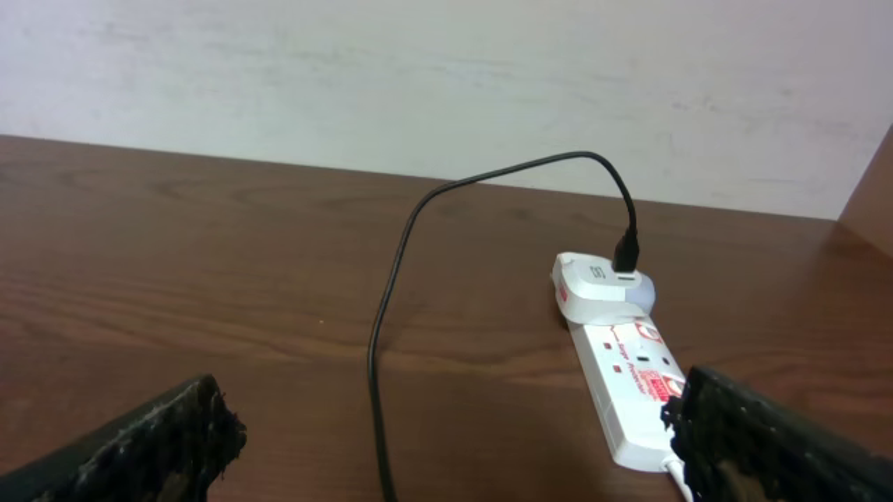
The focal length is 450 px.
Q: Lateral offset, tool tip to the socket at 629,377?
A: 12.3 cm to the right
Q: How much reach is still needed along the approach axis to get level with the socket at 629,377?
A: about 16.6 cm
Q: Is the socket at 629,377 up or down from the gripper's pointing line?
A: down
